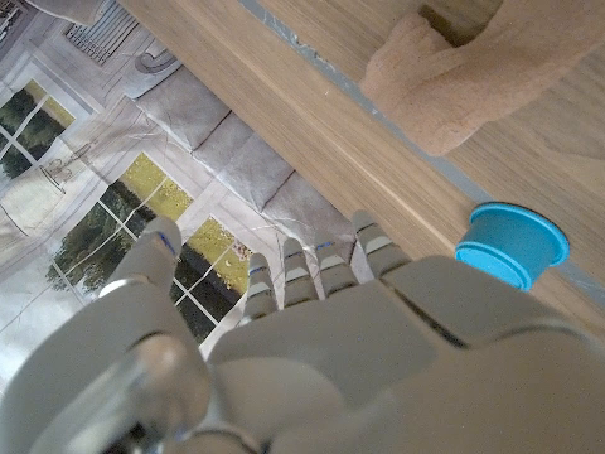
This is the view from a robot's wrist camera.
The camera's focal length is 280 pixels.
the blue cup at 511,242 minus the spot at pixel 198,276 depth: -20.9 centimeters.
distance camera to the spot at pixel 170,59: 60.4 centimeters.
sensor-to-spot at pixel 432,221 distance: 37.7 centimeters.
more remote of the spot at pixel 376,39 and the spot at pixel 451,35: The spot at pixel 376,39.
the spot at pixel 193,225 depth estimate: 51.7 centimeters.
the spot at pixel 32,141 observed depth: 55.0 centimeters.
